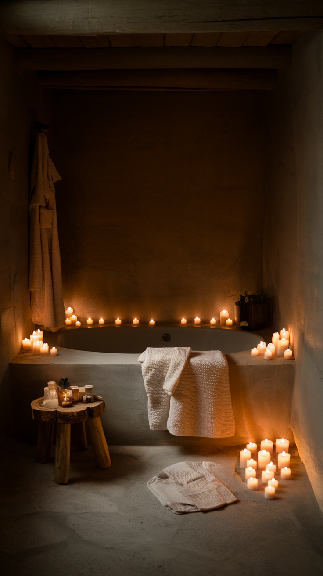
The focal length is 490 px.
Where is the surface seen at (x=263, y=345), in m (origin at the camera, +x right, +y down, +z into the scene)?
(0.61, 0.35, 2.94)

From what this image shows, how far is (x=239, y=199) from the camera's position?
389cm

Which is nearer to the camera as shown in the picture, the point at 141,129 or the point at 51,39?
the point at 51,39

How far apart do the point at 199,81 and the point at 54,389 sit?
2.18m

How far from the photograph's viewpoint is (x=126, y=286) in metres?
3.97

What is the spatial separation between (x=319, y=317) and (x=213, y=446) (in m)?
1.00

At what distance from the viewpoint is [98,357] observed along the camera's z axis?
9.54 feet

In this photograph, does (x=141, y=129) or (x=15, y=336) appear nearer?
(x=15, y=336)

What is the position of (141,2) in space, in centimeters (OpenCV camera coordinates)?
(-9, -130, 223)

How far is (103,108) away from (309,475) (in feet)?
9.73

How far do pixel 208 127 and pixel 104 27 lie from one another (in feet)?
5.49

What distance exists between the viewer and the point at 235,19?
2.24m

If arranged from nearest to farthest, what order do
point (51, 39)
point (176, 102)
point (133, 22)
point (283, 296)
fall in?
point (133, 22)
point (51, 39)
point (283, 296)
point (176, 102)

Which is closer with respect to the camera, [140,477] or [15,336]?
[140,477]

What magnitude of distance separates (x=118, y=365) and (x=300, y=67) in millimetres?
1909

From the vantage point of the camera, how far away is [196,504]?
223 cm

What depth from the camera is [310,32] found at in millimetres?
2439

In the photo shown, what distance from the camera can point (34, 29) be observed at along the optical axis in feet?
7.66

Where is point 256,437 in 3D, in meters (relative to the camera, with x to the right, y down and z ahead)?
(0.54, 0.85, 2.79)

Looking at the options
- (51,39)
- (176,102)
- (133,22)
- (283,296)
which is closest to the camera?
(133,22)

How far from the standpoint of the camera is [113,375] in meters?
2.78

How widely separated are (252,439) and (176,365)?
63 centimetres

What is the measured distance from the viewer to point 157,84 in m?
3.29
